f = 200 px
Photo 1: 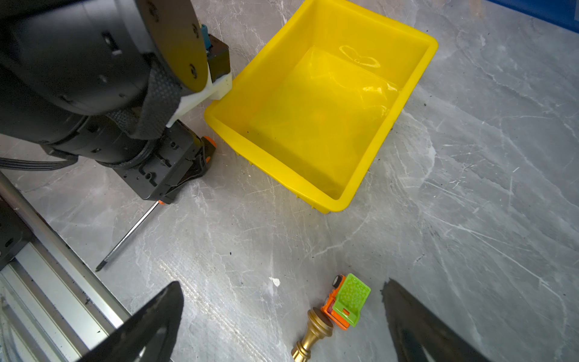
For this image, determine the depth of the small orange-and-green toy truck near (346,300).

The depth is 21.5 cm.

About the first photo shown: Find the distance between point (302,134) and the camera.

It's roughly 31.2 cm from the lens.

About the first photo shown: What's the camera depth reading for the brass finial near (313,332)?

I'd say 21.8 cm.

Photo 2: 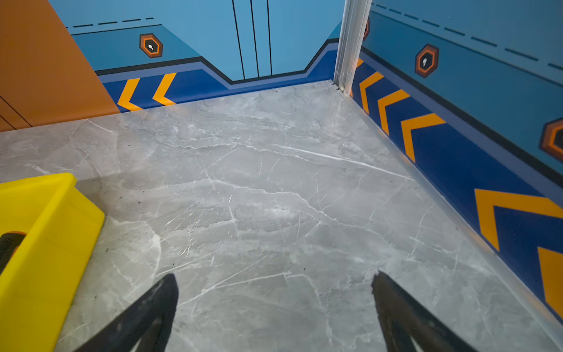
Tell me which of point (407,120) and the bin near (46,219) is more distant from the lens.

Point (407,120), by depth.

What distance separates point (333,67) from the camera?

Point (333,67) sits about 53.9 cm away.

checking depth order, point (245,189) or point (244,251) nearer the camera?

point (244,251)

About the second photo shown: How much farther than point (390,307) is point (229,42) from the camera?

Roughly 36.9 cm farther from the camera.

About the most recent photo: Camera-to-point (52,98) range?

Approximately 44.7 cm.

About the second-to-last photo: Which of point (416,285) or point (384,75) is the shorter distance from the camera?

That's point (416,285).

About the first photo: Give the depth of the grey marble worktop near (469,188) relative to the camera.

The depth is 27.0 cm.

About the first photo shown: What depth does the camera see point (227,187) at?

About 30.0 cm.

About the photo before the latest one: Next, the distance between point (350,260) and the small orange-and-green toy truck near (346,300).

I'd say 4.9 cm.

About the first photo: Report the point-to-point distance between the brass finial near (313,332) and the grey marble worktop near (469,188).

The distance is about 26.5 cm.

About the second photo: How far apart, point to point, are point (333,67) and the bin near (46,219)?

60.6 cm

